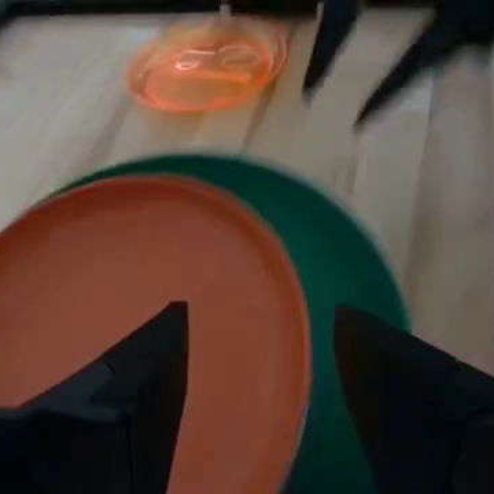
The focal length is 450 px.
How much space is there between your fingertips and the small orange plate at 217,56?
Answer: 38.5 centimetres.
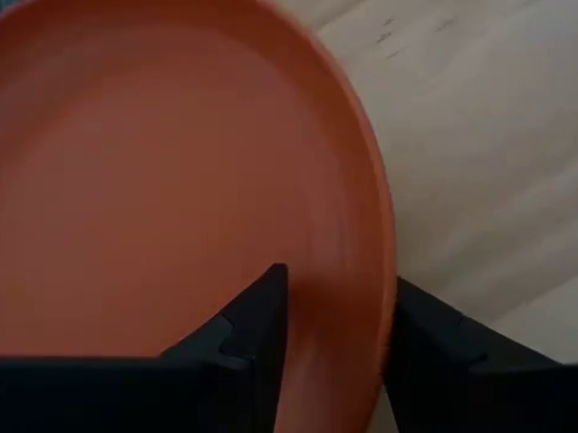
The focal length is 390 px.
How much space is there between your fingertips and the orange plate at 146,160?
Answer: 7.8 centimetres.
